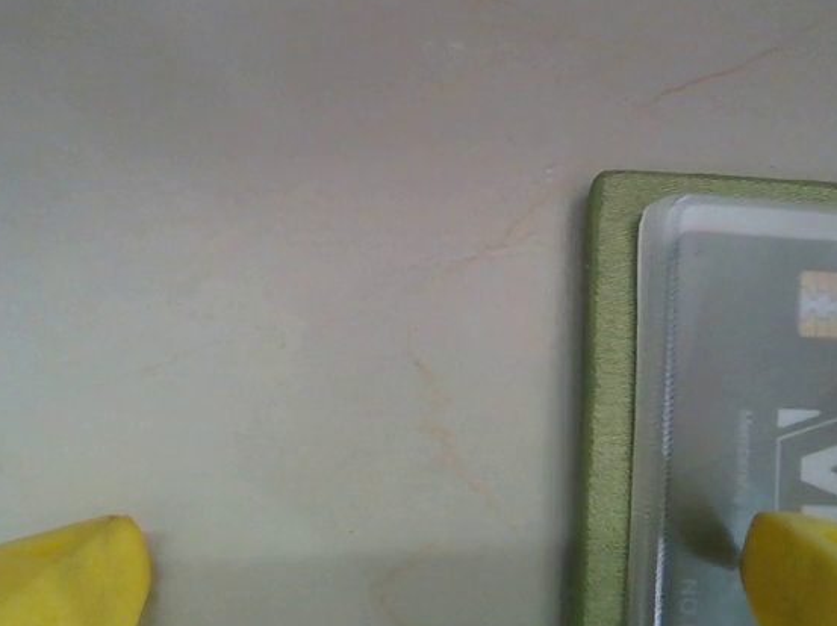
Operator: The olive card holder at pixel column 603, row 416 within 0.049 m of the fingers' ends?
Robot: Yes.
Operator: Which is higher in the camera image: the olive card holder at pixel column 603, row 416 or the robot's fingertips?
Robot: The olive card holder at pixel column 603, row 416.
